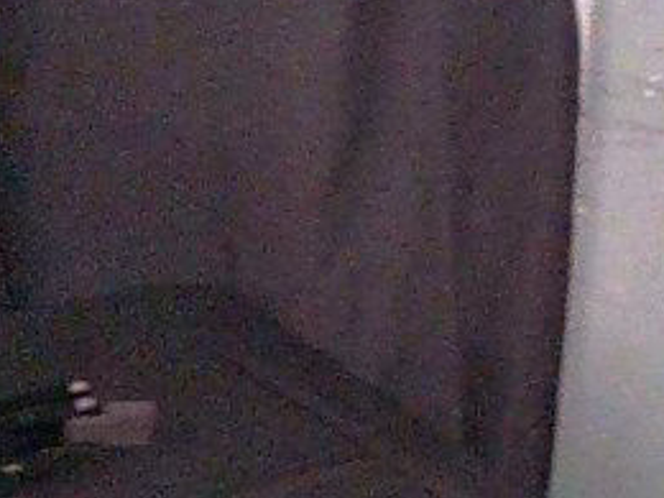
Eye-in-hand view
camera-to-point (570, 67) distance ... 85.0 centimeters
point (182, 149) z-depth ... 86.2 centimeters
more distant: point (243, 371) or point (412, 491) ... point (243, 371)
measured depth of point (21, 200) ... 83.1 centimeters
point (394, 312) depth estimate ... 94.4 centimeters
